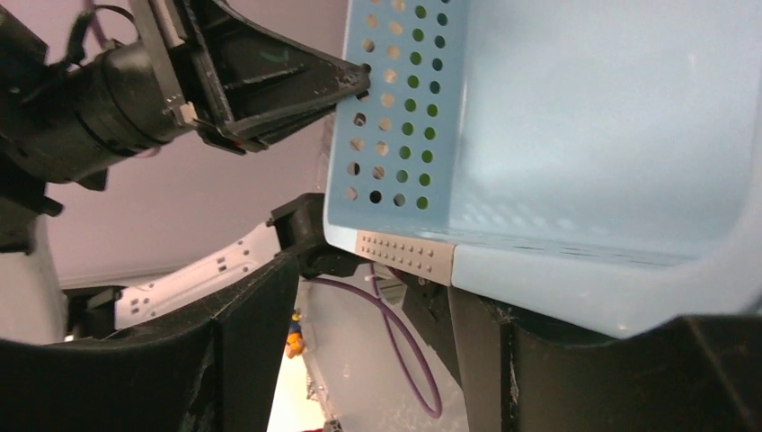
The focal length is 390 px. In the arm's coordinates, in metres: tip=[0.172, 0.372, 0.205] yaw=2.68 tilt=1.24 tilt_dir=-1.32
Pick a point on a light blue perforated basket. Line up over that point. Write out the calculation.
Light blue perforated basket: pixel (546, 139)
Spot straight below the gripper: (536, 246)
Gap right in the picture ≈ -0.002 m
Gap up in the picture ≈ 0.051 m
Picture right, in the arm's axes = (cos(yaw), sin(yaw)) = (cos(2.68), sin(2.68)) = (-0.895, 0.445)
Picture up, in the arm's axes = (-sin(yaw), cos(yaw)) = (-0.445, -0.895)
Move = gap right × picture right + gap up × picture up = -0.002 × (-0.895, 0.445) + 0.051 × (-0.445, -0.895) = (-0.021, -0.047) m
Goal = tip + move = (0.172, 0.372) + (-0.021, -0.047) = (0.151, 0.325) m
Distance to move = √((-0.021)² + (-0.047)²) = 0.051 m
Lined up before the move (within 0.02 m)? 0.051 ≥ 0.02, so no
